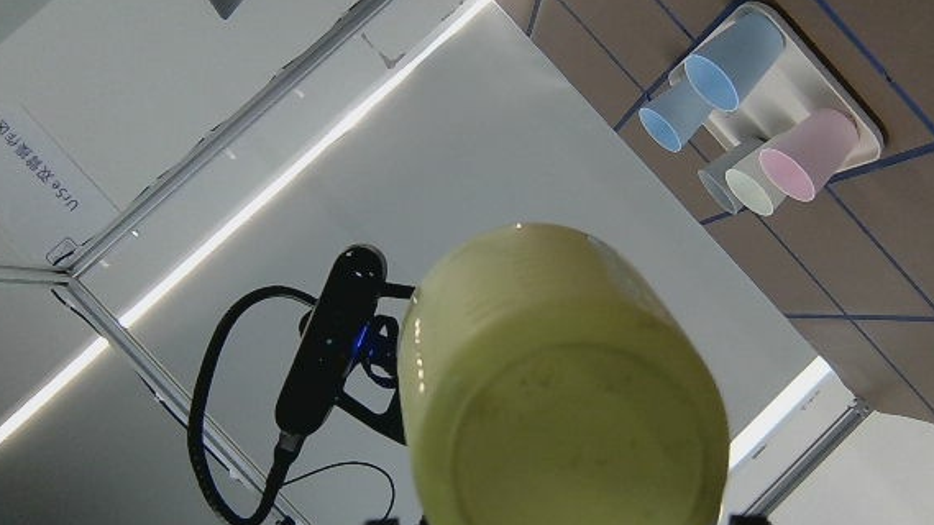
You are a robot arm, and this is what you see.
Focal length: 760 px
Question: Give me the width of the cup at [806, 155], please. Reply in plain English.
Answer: Approximately 6 centimeters.

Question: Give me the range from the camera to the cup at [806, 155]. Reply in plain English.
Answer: Maybe 80 centimeters.

